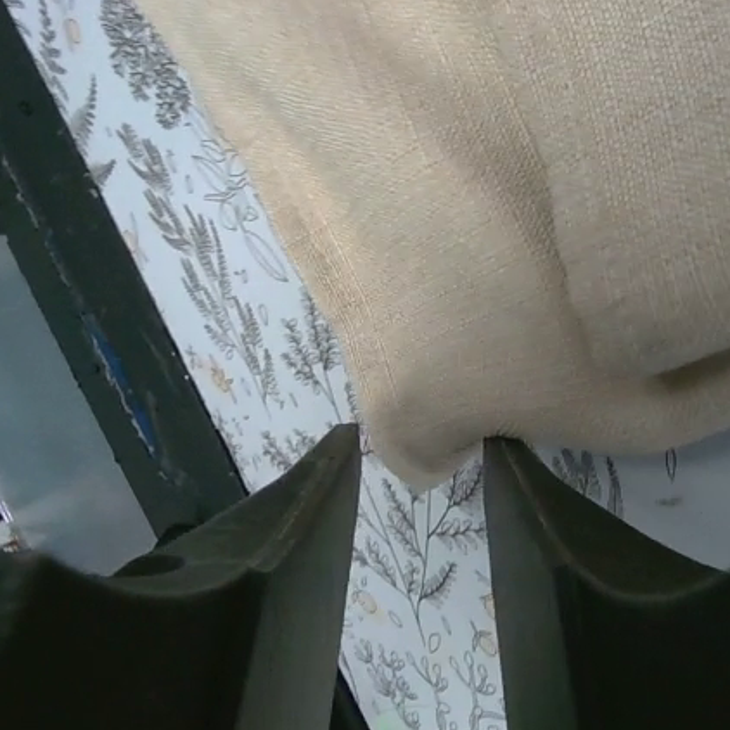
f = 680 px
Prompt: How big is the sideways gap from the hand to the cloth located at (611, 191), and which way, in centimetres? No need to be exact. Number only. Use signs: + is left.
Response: -3

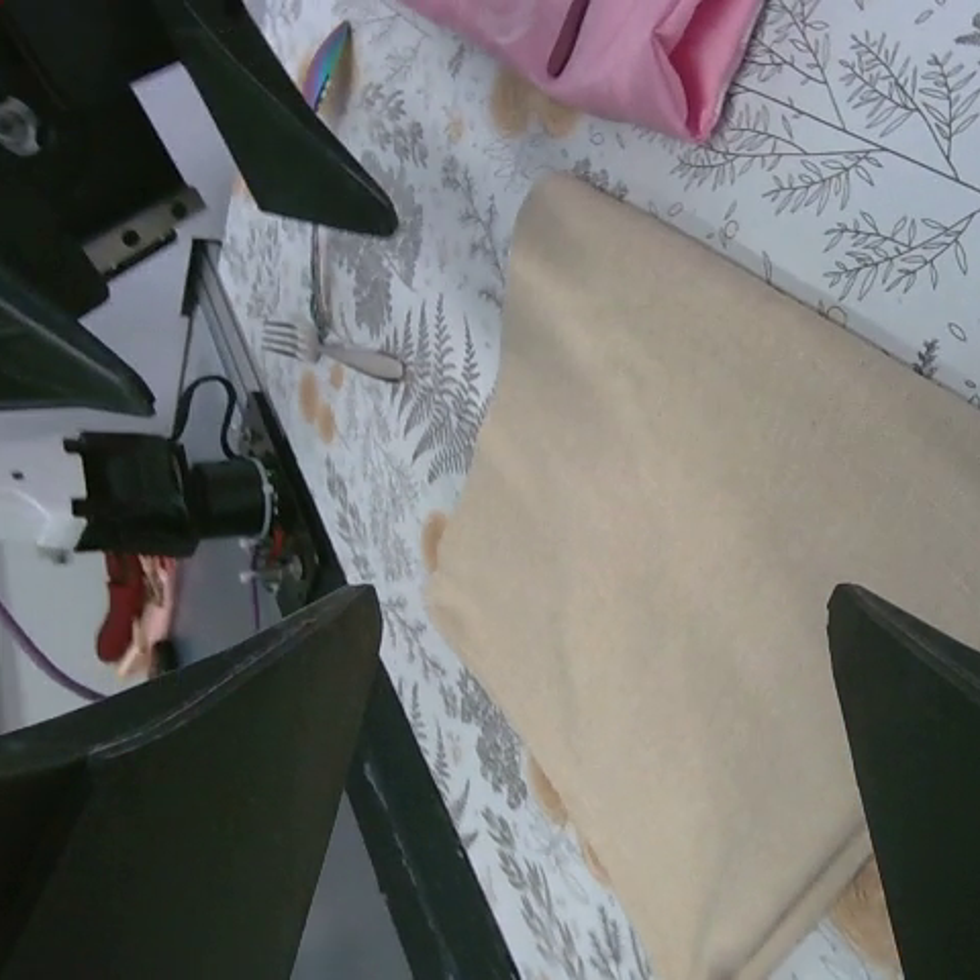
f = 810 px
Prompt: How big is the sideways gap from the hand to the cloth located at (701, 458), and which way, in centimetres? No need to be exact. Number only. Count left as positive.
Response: -3

